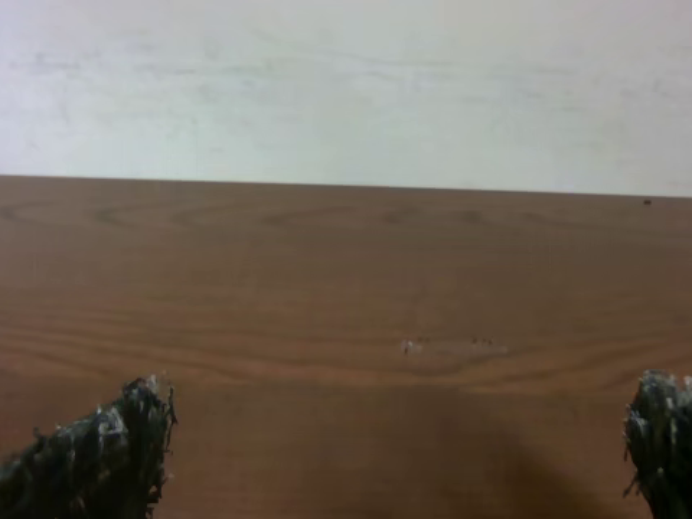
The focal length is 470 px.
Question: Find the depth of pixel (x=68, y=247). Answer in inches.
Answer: Close to 19 inches.

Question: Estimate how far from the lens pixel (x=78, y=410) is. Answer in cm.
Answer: Maybe 31 centimetres.

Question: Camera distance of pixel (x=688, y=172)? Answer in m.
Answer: Pixel (x=688, y=172) sits about 0.56 metres away.

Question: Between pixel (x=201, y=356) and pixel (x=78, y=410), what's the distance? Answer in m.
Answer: My estimate is 0.08 metres.

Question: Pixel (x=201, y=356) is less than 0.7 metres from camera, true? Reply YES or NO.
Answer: YES

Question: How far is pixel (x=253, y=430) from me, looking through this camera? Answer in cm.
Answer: Somewhere near 30 centimetres.

